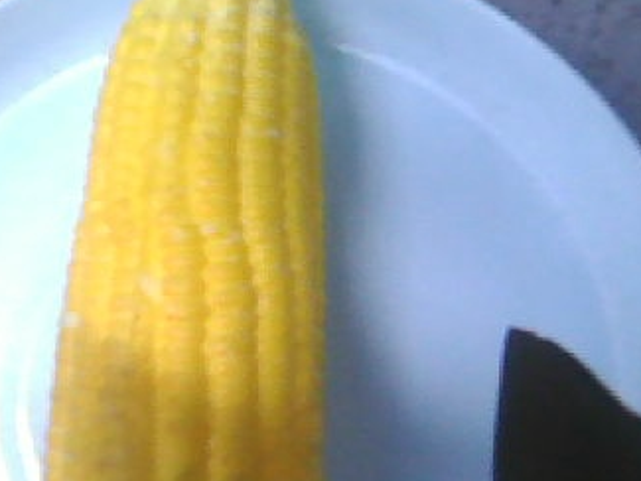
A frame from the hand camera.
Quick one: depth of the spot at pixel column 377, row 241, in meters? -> Approximately 0.21 m.
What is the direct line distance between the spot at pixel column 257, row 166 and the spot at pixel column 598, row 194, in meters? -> Approximately 0.07 m.
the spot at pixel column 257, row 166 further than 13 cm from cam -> Yes.
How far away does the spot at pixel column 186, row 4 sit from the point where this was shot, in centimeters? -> Approximately 17 cm.
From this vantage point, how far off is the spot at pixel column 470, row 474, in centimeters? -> Approximately 21 cm.
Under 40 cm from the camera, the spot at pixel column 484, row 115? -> Yes.
